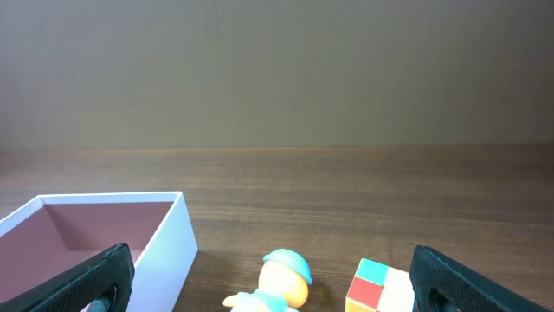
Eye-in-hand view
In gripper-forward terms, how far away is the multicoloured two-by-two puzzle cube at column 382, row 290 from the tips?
0.095 meters
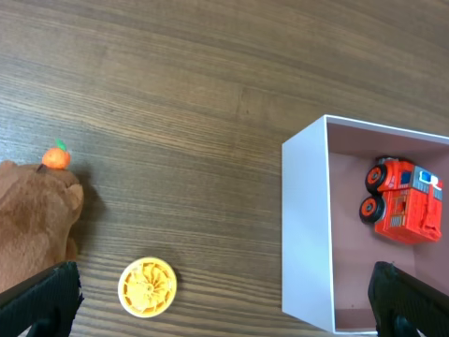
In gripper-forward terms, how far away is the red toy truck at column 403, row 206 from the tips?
0.215 meters
